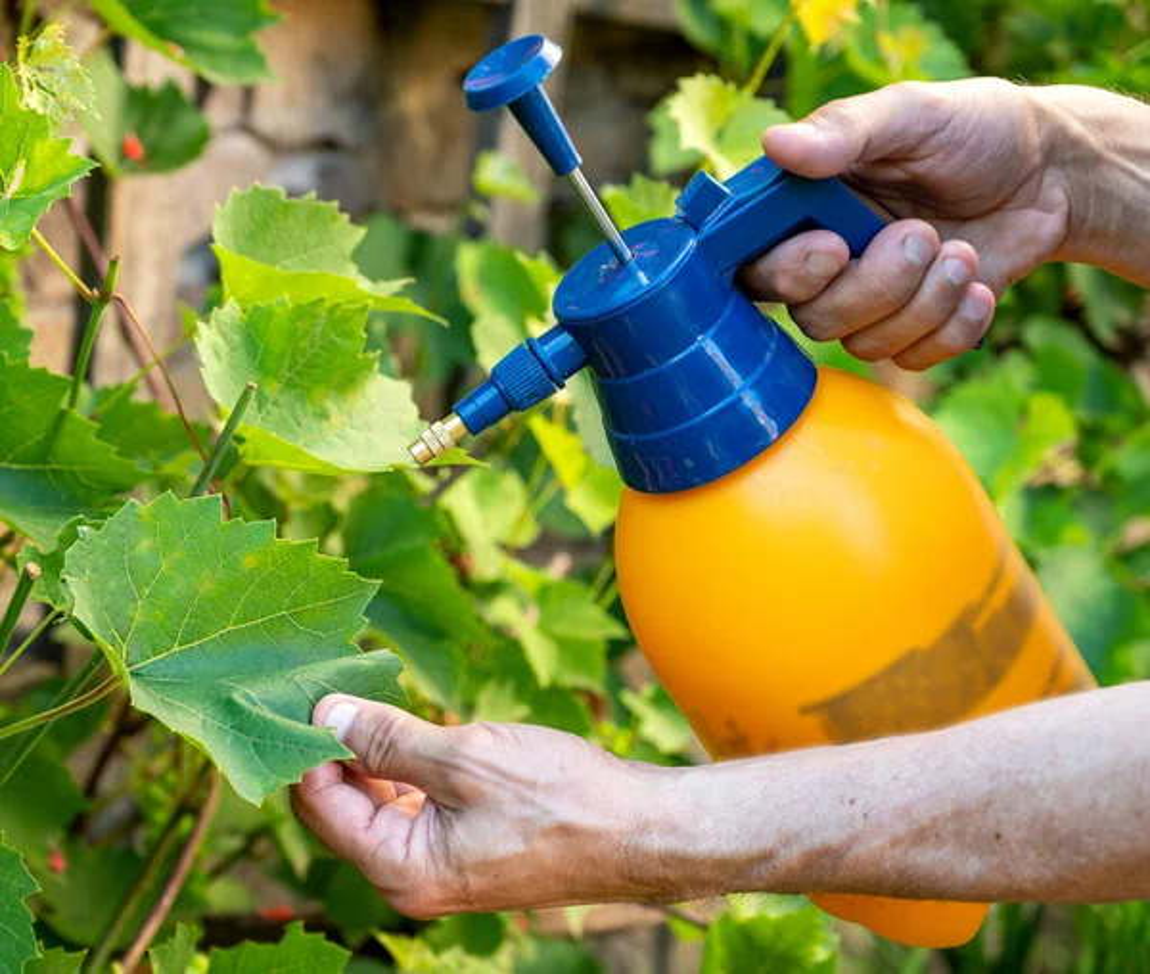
Query: What distance is the blue sprayer head at 658,307 from the camera at (centimetres)? A rough figure will do.
Result: 69 centimetres
Query: How long do you think the metal pump rod at 600,215 is (centimetres)? A rough figure will do.
Result: 3 centimetres
Query: Check whether the width of the garden sprayer at 773,487 is under 20 centimetres. True or false?
Result: True
Query: How far is the garden sprayer at 773,487 away from the metal pump rod at 600,215 (centimetres)? A rough figure will do.
Result: 10 centimetres
Query: Not the length, the width: how wide is the blue sprayer head at 658,307 (centimetres)? A rough figure will do.
Result: 15 centimetres
